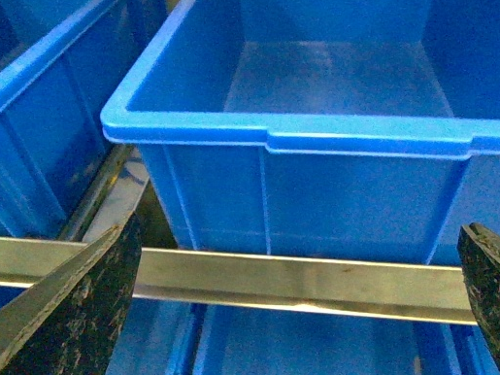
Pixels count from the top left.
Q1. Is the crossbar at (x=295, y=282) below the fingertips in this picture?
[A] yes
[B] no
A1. [A] yes

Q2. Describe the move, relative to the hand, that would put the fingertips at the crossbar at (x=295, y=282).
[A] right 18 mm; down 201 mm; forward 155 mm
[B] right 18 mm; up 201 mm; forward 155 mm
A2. [A] right 18 mm; down 201 mm; forward 155 mm

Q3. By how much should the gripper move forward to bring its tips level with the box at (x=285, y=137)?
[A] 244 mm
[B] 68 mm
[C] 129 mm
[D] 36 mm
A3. [C] 129 mm

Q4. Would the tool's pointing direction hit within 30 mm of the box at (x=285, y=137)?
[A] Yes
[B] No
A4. [B] No

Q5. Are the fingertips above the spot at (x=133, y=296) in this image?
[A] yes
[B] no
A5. [A] yes

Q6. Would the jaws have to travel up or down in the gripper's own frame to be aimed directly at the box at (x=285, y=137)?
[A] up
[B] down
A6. [B] down

